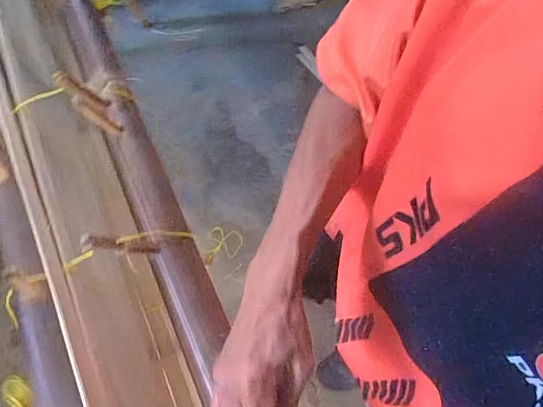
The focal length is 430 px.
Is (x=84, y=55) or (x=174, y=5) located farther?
(x=174, y=5)

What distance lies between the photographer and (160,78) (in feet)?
5.206

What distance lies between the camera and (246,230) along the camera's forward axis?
1355 mm

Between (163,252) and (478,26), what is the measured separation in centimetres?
32.6

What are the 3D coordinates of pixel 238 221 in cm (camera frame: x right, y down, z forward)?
(-10.3, 5.6, 136.4)

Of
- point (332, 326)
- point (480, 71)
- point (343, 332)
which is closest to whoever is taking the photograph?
point (480, 71)

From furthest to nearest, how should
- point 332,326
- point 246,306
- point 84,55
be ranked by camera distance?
point 332,326, point 84,55, point 246,306

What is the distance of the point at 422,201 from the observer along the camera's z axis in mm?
297

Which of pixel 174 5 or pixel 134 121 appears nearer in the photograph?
pixel 134 121

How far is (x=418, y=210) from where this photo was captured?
0.307 meters

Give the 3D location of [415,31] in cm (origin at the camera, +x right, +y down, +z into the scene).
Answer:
(9.1, -10.9, 27.1)

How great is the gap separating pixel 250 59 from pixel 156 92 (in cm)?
43.2

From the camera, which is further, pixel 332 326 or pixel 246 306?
pixel 332 326

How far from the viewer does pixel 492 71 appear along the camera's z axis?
215 millimetres

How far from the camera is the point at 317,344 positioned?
1257 mm

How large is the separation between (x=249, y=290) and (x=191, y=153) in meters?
1.137

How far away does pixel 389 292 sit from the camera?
1.262ft

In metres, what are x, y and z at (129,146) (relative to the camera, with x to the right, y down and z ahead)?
(-0.161, -0.064, 0.492)

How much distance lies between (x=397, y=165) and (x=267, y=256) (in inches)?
4.90

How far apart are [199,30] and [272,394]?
1.627 meters

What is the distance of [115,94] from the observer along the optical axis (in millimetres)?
508

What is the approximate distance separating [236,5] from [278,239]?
1591mm

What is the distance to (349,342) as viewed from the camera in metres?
0.459
